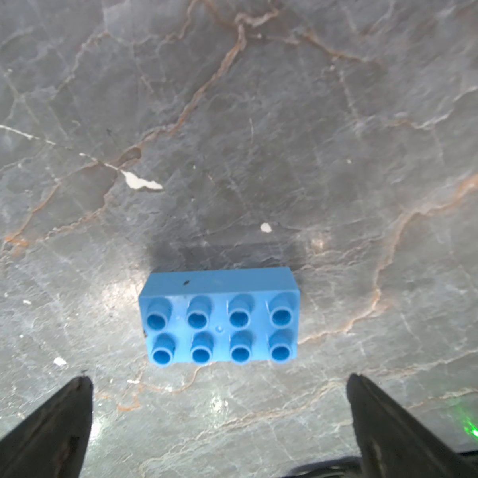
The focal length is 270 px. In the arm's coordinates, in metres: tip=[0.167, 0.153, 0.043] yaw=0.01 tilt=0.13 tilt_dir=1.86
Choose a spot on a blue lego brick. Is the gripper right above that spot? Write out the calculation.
Blue lego brick: at (214, 316)
Spot straight below the gripper: (224, 359)
Error right in the picture ≈ -0.004 m
Error up in the picture ≈ 0.018 m
Picture right, in the arm's axes = (cos(yaw), sin(yaw)) = (cos(0.01), sin(0.01)) = (1.000, 0.010)
Picture up, in the arm's axes = (-sin(yaw), cos(yaw)) = (-0.010, 1.000)
Move = error right × picture right + error up × picture up = -0.004 × (1.000, 0.010) + 0.018 × (-0.010, 1.000) = (-0.004, 0.018) m
Goal = tip + move = (0.167, 0.153) + (-0.004, 0.018) = (0.163, 0.171) m
Distance to move = √((-0.004)² + 0.018²) = 0.018 m
Lined up (within 0.02 m)? 0.018 < 0.02, so yes
